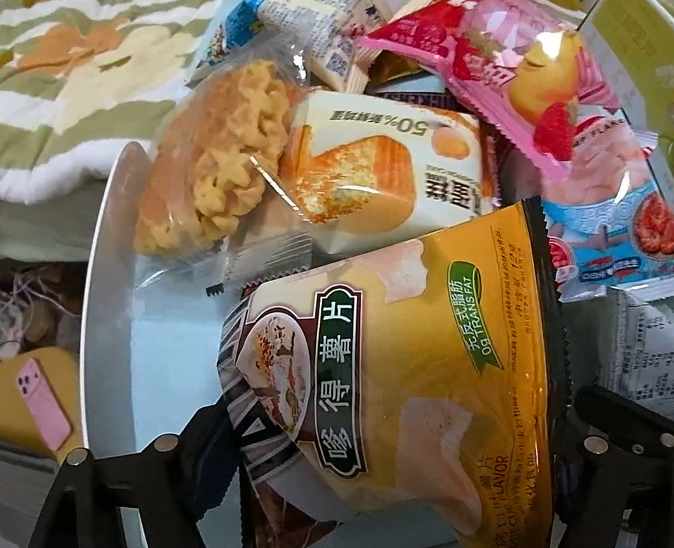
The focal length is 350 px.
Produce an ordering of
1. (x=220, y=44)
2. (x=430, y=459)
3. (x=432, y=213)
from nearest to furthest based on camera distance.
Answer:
(x=430, y=459) → (x=432, y=213) → (x=220, y=44)

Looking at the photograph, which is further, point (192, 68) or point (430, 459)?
point (192, 68)

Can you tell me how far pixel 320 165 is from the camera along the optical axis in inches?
4.68

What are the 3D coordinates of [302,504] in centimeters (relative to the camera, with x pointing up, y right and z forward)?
(-6.3, -1.2, 8.0)

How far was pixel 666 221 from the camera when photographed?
0.343 ft

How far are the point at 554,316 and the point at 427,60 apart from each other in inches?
5.02

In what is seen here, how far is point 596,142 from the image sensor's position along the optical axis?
11.8cm

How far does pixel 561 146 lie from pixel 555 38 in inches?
2.05

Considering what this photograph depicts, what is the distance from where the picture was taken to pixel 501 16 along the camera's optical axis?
0.108 m

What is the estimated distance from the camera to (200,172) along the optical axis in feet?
0.368

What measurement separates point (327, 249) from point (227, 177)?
4.3 centimetres

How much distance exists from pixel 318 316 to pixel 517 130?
0.108 meters

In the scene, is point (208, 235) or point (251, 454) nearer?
point (251, 454)

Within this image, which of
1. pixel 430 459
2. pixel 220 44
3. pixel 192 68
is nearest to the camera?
pixel 430 459

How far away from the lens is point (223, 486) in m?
0.077

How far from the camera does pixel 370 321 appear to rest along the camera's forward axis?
0.078m

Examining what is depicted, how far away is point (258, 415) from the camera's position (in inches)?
3.38

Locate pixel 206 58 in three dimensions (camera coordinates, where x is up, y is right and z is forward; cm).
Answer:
(12.9, -8.3, 17.0)

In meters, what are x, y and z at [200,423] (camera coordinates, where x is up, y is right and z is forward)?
(-0.041, -0.039, 0.085)

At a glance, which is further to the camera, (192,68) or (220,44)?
(192,68)

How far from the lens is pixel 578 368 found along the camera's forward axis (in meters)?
0.125

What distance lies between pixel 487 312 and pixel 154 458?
3.42 inches

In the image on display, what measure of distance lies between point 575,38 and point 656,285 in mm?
117
